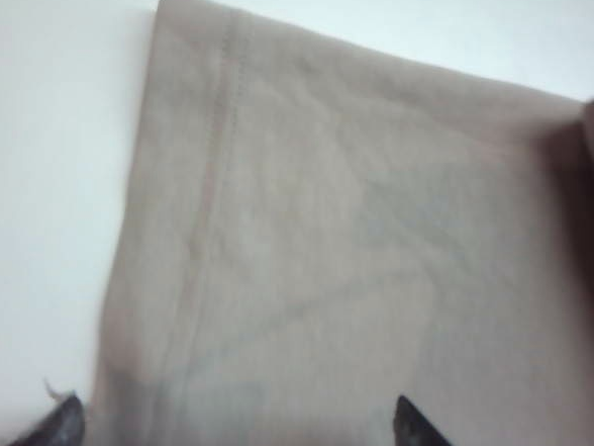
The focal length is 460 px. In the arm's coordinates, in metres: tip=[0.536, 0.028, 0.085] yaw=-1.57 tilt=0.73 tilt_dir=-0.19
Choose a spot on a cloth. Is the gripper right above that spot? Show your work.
Cloth: at (357, 230)
Where the gripper would land: (223, 390)
Gap right in the image: about 0.038 m
Gap up in the image: about 0.047 m
Image right, in the arm's axes = (cos(yaw), sin(yaw)) = (cos(-1.57), sin(-1.57)) = (0.001, -1.000)
Image up, in the arm's axes = (-sin(yaw), cos(yaw)) = (1.000, 0.001)
Move = gap right * image right + gap up * image up = 0.038 * (0.001, -1.000) + 0.047 * (1.000, 0.001) = (0.047, -0.038) m
Goal = tip + move = (0.536, 0.028) + (0.047, -0.038) = (0.583, -0.010) m
Distance to move = sqrt(0.047^2 + (-0.038)^2) = 0.060 m
Lined up (within 0.02 m)? 0.060 >= 0.02, so no
